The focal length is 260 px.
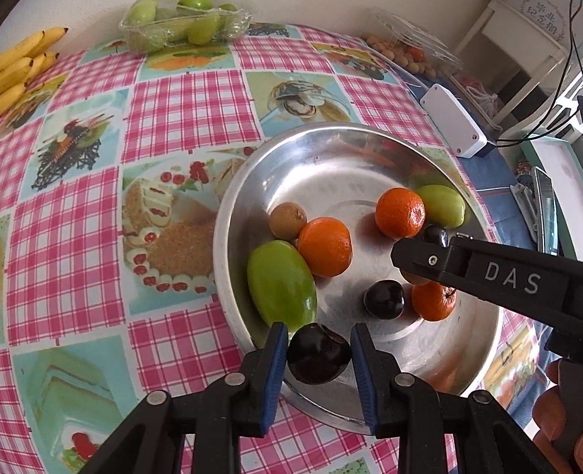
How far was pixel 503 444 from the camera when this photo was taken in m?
0.04

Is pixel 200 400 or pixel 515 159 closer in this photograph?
pixel 200 400

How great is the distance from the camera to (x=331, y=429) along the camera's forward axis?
5.11 inches

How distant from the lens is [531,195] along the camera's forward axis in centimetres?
29.6

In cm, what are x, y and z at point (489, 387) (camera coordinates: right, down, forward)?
(17.9, 13.5, 15.9)

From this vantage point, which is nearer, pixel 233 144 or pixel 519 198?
pixel 233 144

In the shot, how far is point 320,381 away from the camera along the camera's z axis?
0.11m

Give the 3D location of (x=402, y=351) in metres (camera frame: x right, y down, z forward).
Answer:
(0.078, 0.081, 0.163)

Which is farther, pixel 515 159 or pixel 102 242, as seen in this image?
pixel 515 159

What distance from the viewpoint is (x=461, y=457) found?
0.04 m

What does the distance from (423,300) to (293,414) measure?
0.12m

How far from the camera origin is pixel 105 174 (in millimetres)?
167

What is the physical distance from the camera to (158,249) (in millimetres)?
157

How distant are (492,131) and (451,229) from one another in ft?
1.33

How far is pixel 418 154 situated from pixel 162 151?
22.0 centimetres

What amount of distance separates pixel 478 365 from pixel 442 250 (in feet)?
0.36

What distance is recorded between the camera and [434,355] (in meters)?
0.17

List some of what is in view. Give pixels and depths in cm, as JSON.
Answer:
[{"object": "dark cherry", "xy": [318, 359], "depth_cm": 10.4}, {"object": "checked tablecloth", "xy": [192, 100], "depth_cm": 21.9}]
